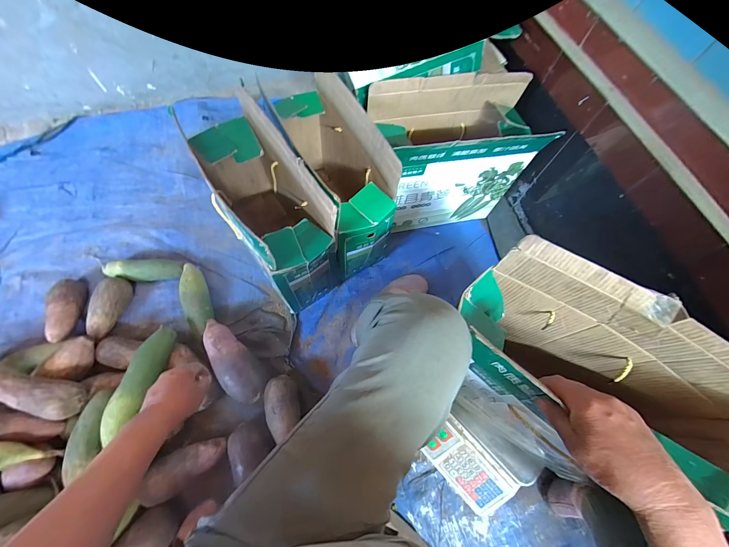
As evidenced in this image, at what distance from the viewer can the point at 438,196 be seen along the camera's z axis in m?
0.737

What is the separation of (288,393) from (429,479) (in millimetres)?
348

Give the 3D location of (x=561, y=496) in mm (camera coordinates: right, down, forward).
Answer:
(380, 430, 599)

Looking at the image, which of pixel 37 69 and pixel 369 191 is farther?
pixel 37 69

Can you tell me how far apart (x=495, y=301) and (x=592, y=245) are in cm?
41.6

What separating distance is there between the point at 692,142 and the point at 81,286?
1.212 m

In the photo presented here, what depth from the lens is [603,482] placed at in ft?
0.874

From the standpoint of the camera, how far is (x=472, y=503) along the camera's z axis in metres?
0.623

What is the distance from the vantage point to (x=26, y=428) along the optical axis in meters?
0.558

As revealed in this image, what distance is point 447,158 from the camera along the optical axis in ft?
2.004

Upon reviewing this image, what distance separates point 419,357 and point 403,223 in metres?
0.580

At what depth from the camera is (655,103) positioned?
18.92 inches

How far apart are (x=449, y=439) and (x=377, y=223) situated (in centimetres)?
45.9

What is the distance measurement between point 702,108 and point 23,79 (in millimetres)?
1430

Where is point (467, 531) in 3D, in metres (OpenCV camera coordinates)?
(0.208, 0.519, 0.625)

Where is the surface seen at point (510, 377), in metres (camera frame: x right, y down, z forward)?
(0.171, 0.121, 0.363)

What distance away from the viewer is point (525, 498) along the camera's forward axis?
25.61 inches

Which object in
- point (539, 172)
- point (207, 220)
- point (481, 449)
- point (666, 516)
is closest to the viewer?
point (666, 516)

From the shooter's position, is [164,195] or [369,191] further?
[164,195]

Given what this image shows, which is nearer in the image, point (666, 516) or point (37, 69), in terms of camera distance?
point (666, 516)

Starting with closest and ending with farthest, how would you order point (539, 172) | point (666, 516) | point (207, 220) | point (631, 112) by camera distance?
point (666, 516)
point (631, 112)
point (539, 172)
point (207, 220)

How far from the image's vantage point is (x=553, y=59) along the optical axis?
58.6 cm

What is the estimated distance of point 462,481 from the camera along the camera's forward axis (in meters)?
0.627
